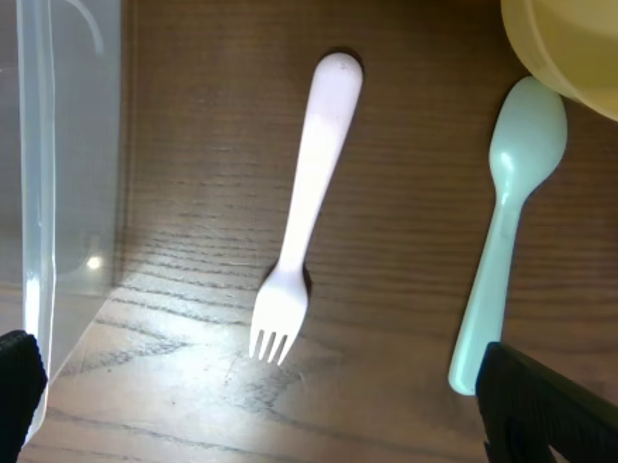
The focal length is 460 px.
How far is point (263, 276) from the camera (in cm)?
23.3
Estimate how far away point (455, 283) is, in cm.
22.6
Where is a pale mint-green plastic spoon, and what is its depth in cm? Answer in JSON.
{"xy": [528, 145], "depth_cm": 20.2}
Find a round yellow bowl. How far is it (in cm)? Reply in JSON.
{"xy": [603, 13], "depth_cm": 19.6}
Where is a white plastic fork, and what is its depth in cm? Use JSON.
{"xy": [280, 303], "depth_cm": 22.6}
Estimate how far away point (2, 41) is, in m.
0.215
